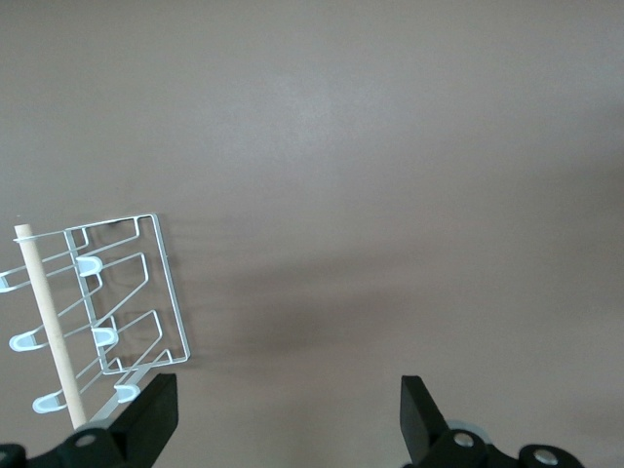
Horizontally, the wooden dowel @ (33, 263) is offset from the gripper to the left.
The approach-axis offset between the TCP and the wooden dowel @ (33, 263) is 0.206 m.
